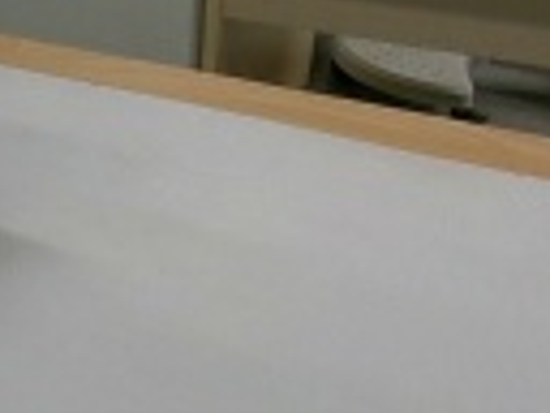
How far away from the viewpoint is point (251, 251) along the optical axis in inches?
13.63

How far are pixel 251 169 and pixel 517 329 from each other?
5.33 inches

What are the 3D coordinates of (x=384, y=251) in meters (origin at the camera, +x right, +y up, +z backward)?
(0.038, -0.017, -0.355)

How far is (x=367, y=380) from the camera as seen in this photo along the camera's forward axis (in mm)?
285

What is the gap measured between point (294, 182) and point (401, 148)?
0.061m

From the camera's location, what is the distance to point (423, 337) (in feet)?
1.013

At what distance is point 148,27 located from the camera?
1602 mm

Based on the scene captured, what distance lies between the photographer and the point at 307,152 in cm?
42.5

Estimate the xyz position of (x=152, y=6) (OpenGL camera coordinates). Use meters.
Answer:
(-0.206, 0.330, -1.583)

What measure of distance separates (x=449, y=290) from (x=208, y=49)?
4.307 feet

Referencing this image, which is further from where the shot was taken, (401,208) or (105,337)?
(401,208)

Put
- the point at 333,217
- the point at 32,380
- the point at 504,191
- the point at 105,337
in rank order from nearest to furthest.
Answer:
the point at 32,380, the point at 105,337, the point at 333,217, the point at 504,191

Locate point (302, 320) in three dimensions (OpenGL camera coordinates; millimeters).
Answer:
(8, -37, -310)

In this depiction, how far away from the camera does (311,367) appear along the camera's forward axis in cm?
28.7

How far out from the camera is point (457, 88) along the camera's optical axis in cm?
202.2

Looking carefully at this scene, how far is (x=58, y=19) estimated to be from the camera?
1652 millimetres

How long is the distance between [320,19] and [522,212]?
3.925ft

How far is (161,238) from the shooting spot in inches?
13.72

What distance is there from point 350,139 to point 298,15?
115.3 cm

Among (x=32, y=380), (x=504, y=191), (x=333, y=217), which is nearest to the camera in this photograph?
(x=32, y=380)

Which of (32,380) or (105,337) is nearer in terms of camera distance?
(32,380)

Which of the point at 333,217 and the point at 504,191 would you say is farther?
the point at 504,191

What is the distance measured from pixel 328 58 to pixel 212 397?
1.959 metres
